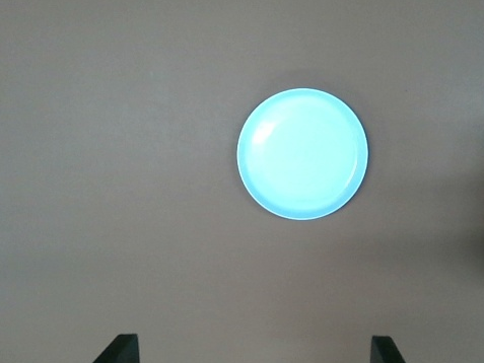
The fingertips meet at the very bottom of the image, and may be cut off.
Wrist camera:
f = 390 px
Give the two-axis move, ignoring depth, that centers the gripper on the blue plate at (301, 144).
A) left by 0.04 m, up by 0.12 m B) right by 0.04 m, up by 0.12 m C) right by 0.04 m, down by 0.12 m D) left by 0.04 m, down by 0.12 m
Answer:
B
Tell me whether the jaws would still fall short of the blue plate once pushed 0.2 m along their axis.
A) Yes B) No
Answer:
A
